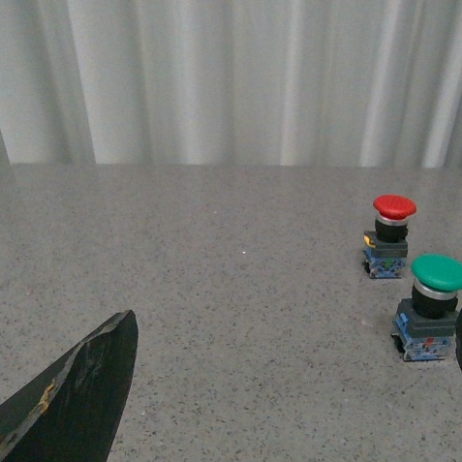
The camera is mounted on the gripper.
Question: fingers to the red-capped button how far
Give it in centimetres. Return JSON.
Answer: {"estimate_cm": 28.0}

